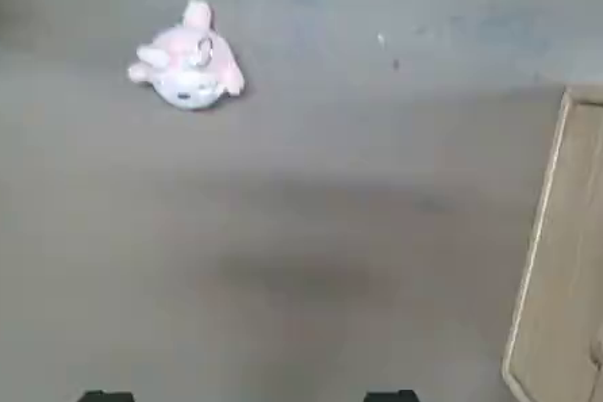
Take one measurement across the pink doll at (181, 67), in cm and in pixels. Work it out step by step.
True span ≈ 7.7 cm
Edges: (164, 30), (201, 108)
Span in the image = √((201 - 164)² + (108 - 30)²) = 86 px
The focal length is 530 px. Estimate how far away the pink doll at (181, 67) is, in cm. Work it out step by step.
Depth = focal length · true span / span in the image = 530 · 7.7 / 86 = 47.5 cm
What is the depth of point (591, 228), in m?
0.469
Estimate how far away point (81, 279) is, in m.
0.598
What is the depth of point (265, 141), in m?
0.550
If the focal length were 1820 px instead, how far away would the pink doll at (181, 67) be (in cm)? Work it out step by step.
Depth = focal length · true span / span in the image = 1820 · 7.7 / 86 = 163.0 cm
